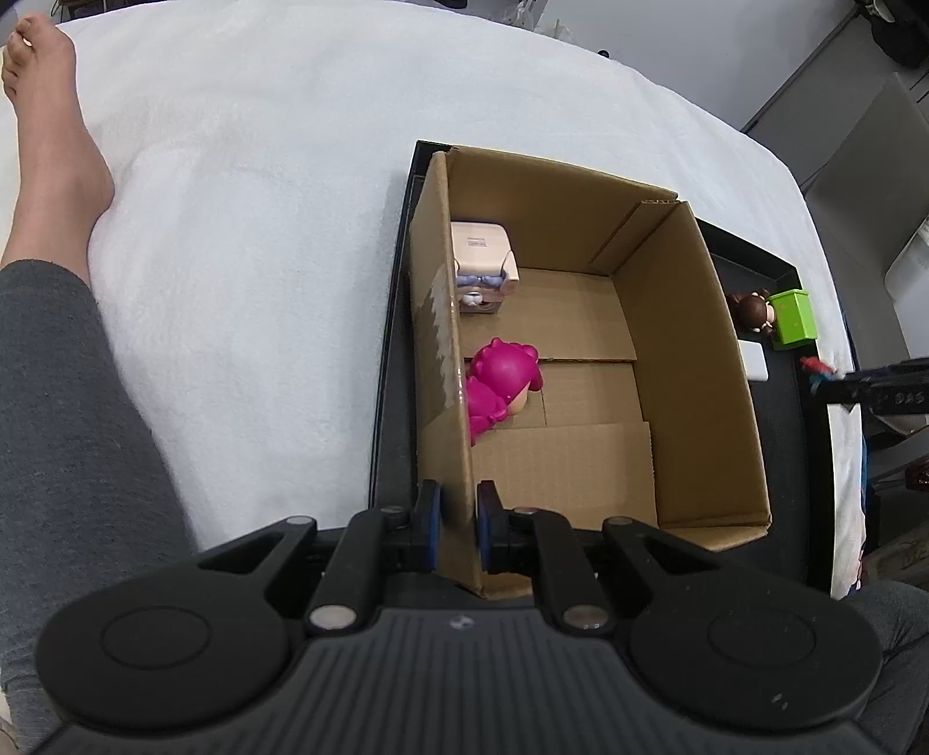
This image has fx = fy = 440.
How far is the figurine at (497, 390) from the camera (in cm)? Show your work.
Actual span ≈ 3.8 cm
Edge pixels: (472, 359), (516, 413)
Apparent span = √((516 − 472)² + (413 − 359)²) = 70 px
Distance from the camera = focal length × actual span / apparent span = 440 × 3.8 / 70 = 23.9 cm
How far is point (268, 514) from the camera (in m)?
0.226
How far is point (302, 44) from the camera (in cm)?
35.7
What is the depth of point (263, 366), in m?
0.248
